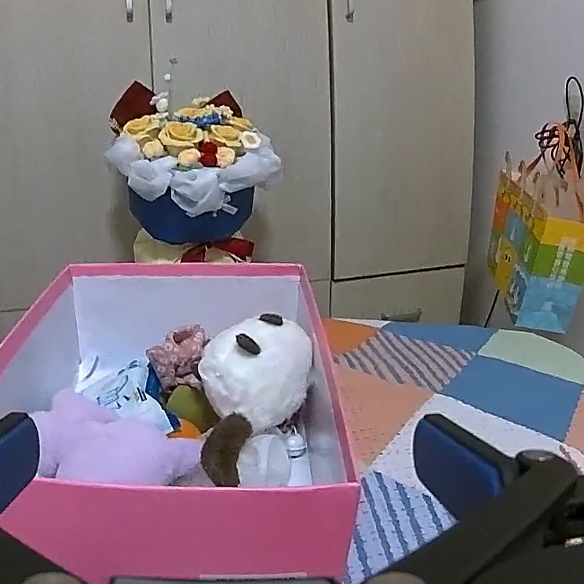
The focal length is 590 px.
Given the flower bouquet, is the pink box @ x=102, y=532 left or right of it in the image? left
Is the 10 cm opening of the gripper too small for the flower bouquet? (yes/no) Yes
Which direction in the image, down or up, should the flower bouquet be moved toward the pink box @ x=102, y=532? down
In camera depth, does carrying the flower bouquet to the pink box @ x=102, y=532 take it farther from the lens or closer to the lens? closer
